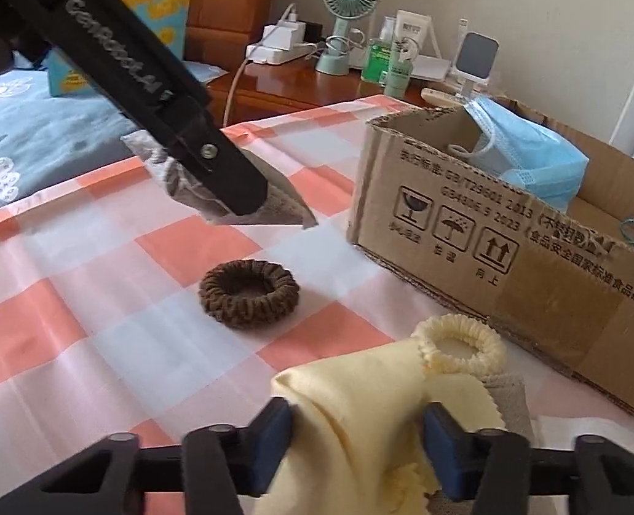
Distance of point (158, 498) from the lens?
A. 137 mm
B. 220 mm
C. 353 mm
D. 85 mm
A.
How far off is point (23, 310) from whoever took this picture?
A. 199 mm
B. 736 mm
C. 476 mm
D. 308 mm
A.
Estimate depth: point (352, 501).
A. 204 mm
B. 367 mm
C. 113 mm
C.
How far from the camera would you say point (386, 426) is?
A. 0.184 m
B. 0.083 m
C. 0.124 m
C.
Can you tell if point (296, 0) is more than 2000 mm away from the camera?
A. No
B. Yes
A.
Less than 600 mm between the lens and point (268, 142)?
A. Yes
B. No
A.
